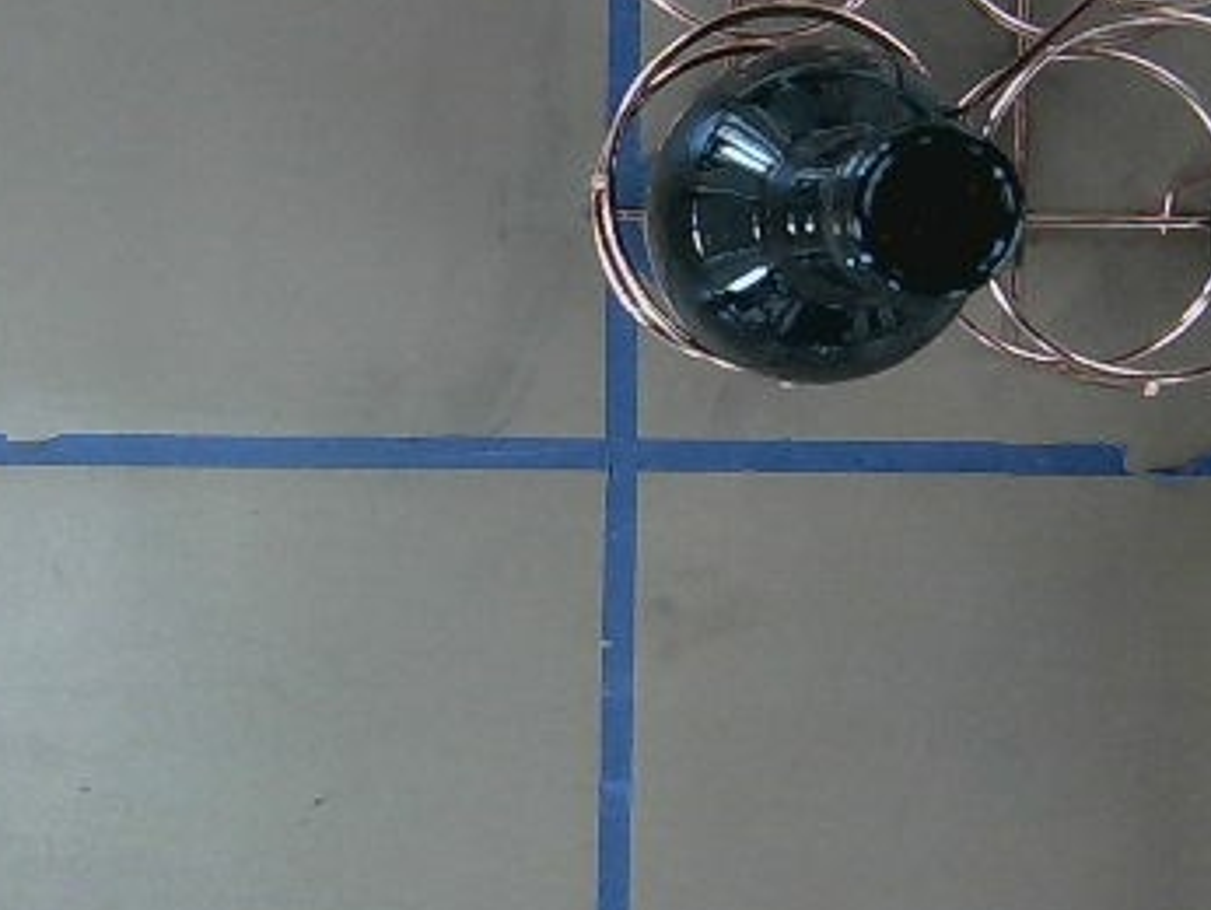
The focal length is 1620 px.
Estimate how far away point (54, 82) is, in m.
0.496
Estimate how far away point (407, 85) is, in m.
0.494
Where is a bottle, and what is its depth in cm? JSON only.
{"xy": [827, 218], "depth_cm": 25.5}
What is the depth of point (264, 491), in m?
0.501
